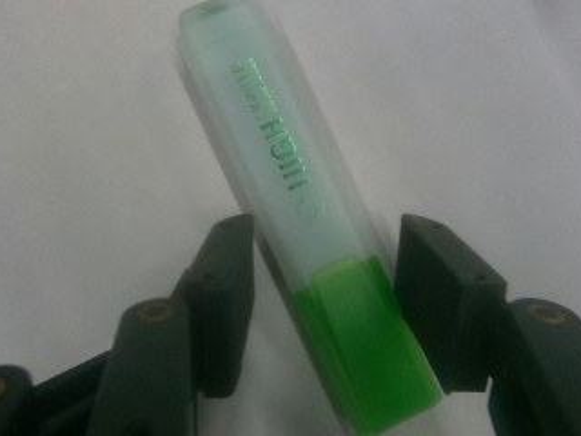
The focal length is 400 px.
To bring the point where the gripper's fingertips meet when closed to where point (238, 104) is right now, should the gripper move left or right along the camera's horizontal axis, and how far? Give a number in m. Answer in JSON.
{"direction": "left", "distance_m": 0.022}

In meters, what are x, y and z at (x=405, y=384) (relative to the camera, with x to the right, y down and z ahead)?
(0.028, 0.040, 0.094)

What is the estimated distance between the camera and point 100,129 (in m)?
0.114

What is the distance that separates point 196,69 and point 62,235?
59 millimetres

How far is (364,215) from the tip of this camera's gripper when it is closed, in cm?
1.6

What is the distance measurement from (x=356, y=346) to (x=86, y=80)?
0.348 feet

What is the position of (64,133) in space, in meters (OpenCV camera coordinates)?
(-0.065, -0.024, 0.113)

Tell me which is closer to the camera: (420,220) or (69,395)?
(69,395)

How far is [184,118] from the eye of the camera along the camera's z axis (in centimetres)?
11.5

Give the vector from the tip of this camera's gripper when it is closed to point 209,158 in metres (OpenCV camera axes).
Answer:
(-0.032, -0.026, 0.002)

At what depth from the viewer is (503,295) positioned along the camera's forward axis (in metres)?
0.067

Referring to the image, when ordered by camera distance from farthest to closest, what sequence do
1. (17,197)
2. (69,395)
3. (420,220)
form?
1. (17,197)
2. (420,220)
3. (69,395)

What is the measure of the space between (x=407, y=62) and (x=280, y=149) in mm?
53

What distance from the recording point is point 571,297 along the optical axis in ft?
0.376

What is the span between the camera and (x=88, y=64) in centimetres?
11.6

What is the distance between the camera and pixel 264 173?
0.330ft

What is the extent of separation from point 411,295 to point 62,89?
0.369ft

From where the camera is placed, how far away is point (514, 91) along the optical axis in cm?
12.1

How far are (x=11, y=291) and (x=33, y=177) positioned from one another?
1.27 inches

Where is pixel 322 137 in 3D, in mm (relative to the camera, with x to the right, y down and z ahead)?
(9, -24, 117)

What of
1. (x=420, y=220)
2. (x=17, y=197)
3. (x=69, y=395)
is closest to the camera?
(x=69, y=395)

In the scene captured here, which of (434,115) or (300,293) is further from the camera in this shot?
(434,115)

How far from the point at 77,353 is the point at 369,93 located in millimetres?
111

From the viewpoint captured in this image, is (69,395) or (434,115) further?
(434,115)

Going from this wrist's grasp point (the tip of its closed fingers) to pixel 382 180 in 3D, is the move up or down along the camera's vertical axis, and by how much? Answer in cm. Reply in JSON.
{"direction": "up", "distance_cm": 2.0}

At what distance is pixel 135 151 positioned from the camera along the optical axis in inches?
4.47

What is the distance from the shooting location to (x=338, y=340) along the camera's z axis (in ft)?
0.311
